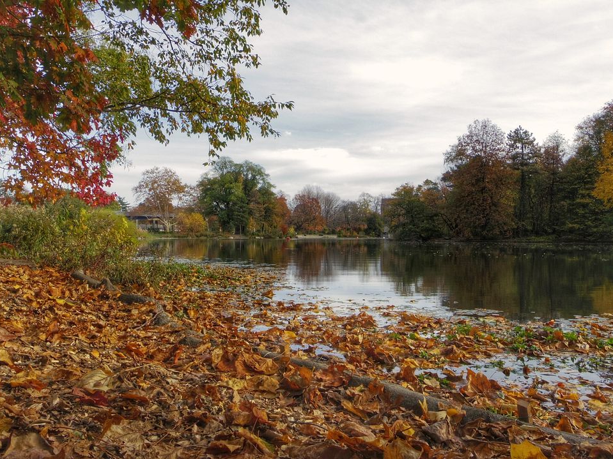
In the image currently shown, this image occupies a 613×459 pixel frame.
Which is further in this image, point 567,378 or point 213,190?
point 213,190

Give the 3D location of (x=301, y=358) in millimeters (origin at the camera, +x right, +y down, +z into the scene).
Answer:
(-55, 1193, 3952)

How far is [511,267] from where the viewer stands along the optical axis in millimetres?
18520

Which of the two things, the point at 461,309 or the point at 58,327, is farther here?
the point at 461,309

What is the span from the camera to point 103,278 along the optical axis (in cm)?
734

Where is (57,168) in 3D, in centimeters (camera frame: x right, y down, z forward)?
(-355, -86, 580)

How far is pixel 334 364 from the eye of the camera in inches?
144

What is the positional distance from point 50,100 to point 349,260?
20001 mm

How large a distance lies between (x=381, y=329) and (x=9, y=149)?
19.8ft

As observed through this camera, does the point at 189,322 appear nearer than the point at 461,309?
Yes

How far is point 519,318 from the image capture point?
26.7 ft

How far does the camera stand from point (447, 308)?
353 inches

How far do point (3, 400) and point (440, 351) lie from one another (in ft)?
14.9

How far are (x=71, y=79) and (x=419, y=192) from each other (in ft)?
185

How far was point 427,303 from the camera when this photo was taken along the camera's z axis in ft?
31.3

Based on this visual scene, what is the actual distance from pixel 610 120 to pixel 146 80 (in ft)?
143

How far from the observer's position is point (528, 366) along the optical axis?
4.95 meters

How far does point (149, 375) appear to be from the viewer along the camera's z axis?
2.87m

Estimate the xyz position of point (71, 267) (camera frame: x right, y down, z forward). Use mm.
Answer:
(-4705, 768, 8175)

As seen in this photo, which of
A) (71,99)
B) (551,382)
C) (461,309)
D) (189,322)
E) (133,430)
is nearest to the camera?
(133,430)

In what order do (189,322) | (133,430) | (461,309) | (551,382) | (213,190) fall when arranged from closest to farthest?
(133,430) → (551,382) → (189,322) → (461,309) → (213,190)

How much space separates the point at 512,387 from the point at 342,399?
2.07m

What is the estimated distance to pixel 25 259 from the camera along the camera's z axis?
8085mm
